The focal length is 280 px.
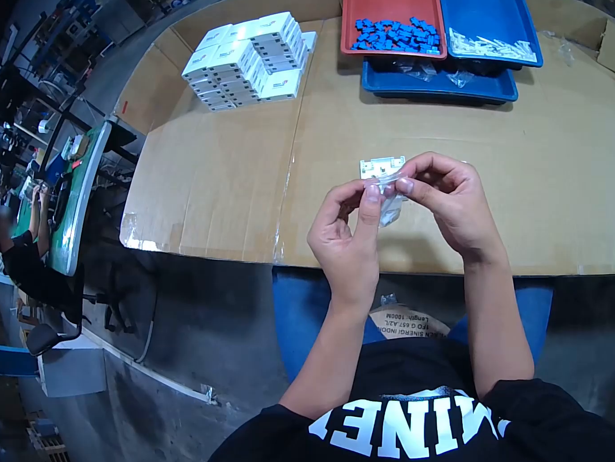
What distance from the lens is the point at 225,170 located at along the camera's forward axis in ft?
2.110

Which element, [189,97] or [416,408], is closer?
[416,408]

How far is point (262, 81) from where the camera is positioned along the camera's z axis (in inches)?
25.52

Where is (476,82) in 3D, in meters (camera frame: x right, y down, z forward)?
(0.374, -0.354, 0.483)

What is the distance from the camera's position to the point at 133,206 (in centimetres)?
73.6

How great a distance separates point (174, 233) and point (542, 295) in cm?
86.4

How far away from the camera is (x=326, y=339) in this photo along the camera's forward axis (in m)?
0.313

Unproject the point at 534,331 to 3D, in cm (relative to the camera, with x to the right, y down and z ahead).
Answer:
(43.9, 20.3, 37.9)

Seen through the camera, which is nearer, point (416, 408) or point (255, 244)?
point (416, 408)

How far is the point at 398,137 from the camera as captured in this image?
0.517 m

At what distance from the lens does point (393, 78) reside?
548 millimetres

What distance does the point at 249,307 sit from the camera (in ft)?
4.282

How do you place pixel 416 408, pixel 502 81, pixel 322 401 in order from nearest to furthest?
pixel 416 408, pixel 322 401, pixel 502 81

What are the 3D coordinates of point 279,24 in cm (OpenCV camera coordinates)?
(-8.7, -46.9, 49.9)

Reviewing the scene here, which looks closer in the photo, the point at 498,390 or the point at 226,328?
the point at 498,390

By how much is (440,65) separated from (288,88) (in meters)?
0.382

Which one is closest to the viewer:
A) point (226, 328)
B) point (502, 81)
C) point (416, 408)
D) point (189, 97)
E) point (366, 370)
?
point (416, 408)

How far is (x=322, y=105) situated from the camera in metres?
0.602

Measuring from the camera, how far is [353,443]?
0.243m

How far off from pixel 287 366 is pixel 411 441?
1.110 feet

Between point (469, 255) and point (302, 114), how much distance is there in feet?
1.612

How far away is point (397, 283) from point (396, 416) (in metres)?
0.831

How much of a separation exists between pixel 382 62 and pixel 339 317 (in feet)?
1.916
